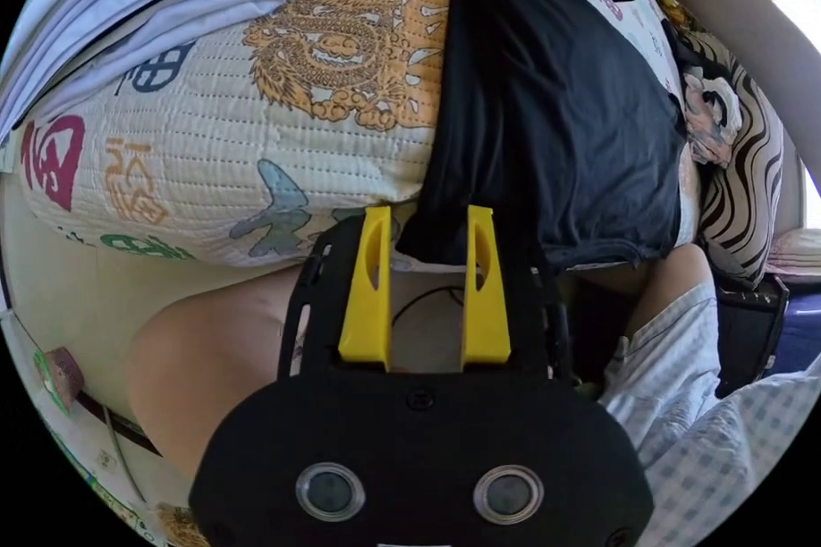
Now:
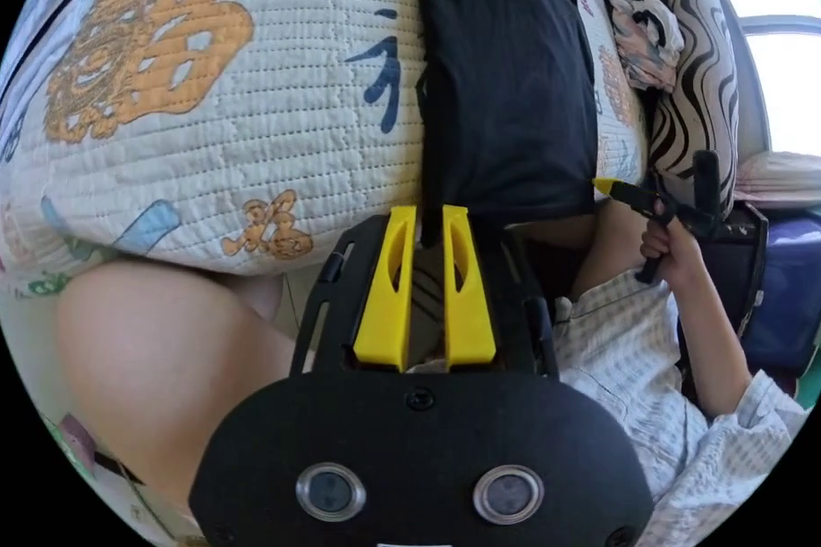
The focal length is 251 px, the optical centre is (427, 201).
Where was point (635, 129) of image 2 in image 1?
[692, 199]
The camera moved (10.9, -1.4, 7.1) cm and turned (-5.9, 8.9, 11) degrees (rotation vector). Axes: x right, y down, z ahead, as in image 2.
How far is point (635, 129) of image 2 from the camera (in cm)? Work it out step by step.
Match in image 1: (692, 199)
Lens distortion: too large to triangulate
Depth ≈ 41.0 cm
